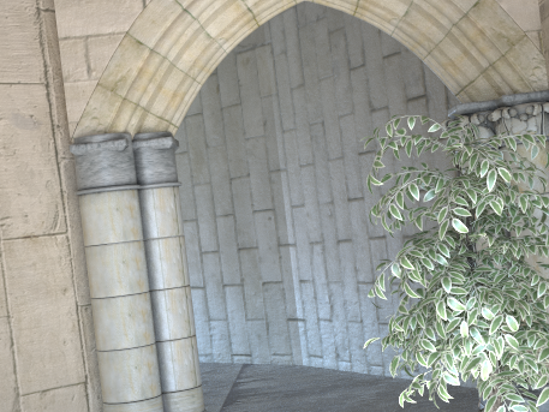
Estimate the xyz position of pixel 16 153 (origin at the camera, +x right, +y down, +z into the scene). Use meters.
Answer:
(-1.13, -0.23, 4.71)

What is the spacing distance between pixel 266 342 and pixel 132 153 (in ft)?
17.9

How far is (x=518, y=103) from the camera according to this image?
463 cm

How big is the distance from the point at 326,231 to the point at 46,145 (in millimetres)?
4466

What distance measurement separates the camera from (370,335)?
852 cm

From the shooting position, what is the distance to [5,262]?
4633 mm

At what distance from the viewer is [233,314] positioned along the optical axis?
10.3 metres

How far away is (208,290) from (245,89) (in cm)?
207

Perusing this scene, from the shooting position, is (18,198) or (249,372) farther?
(249,372)

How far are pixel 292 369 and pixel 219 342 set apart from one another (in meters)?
1.32

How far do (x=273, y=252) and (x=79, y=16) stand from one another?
5.28 metres

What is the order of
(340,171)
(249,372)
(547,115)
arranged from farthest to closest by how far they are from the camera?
(249,372)
(340,171)
(547,115)

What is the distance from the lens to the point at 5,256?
183 inches

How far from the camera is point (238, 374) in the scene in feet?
31.3

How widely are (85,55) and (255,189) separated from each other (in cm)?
526

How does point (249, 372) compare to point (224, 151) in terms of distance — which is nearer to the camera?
point (249, 372)

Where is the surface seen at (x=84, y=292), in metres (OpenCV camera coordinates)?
(-0.86, 0.39, 4.87)

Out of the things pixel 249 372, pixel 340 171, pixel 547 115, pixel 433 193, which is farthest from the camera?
pixel 249 372

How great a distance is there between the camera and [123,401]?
15.3ft

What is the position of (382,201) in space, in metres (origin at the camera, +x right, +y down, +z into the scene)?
(0.38, -0.02, 3.69)

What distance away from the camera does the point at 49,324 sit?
474 centimetres

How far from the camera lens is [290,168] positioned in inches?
373

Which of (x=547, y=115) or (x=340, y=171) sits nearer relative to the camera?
(x=547, y=115)
